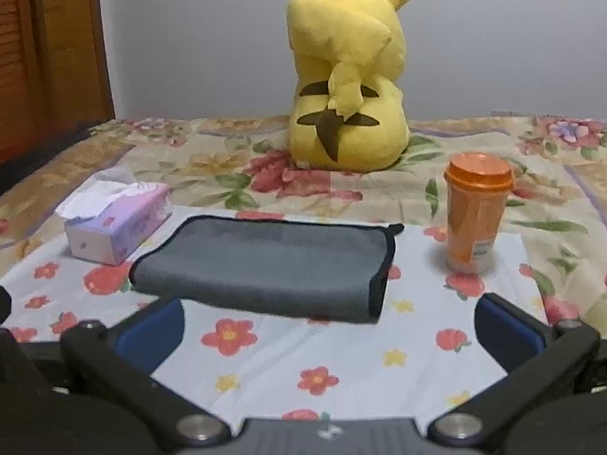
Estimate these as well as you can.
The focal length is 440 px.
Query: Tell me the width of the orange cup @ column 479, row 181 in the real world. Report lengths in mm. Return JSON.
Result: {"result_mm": 64}
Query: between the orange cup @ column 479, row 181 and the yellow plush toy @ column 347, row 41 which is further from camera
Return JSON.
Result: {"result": "yellow plush toy"}
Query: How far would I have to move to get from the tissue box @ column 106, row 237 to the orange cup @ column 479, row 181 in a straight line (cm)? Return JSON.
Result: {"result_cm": 45.7}
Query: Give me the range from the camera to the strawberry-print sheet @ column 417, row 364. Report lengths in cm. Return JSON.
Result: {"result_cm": 38.4}
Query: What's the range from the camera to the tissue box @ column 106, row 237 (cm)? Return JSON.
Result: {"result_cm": 51.2}
